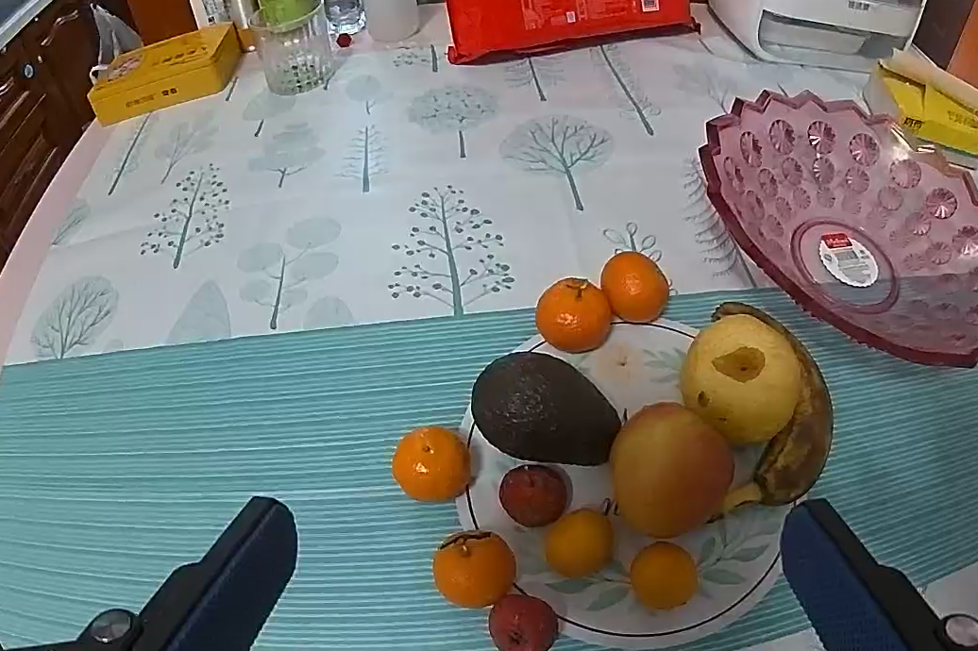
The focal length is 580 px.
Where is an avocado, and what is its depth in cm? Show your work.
Location: (541, 408)
Endpoints: (528, 461), (562, 359)
Span in the image = √((562 - 528)² + (461 - 359)²) = 108 px
Real span ≈ 5.5 cm
Distance = focal length · real span / span in the image = 580 · 5.5 / 108 = 29.5 cm
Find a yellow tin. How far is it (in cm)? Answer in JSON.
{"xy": [163, 74], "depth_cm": 50.8}
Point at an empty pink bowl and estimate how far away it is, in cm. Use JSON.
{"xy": [867, 229], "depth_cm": 42.9}
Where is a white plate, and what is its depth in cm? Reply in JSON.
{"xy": [734, 555], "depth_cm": 28.9}
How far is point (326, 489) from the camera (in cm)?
30.6
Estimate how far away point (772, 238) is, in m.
0.405
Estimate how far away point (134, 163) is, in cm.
47.8
